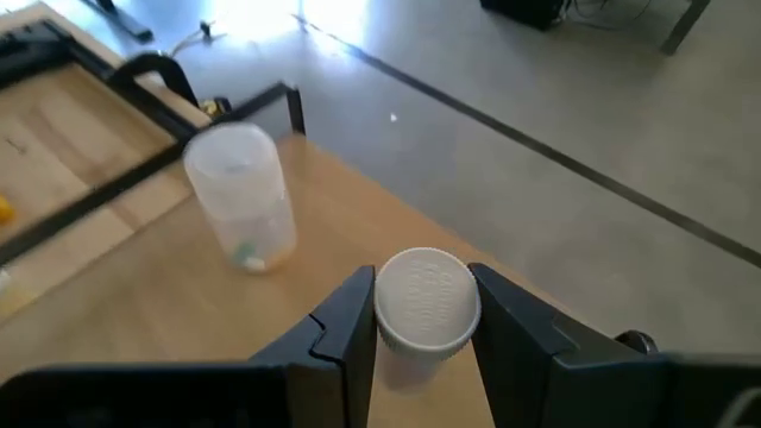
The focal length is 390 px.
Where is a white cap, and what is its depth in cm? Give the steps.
Position in the image: (426, 289)
Edges: (427, 249), (427, 359)
Size in the image = 359 - 249 = 110 px
True size: about 2.7 cm
Depth = focal length * true size / size in the image = 390 * 2.7 / 110 = 9.6 cm
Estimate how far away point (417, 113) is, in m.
1.800
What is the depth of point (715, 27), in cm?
253.5
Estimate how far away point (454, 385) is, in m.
0.153
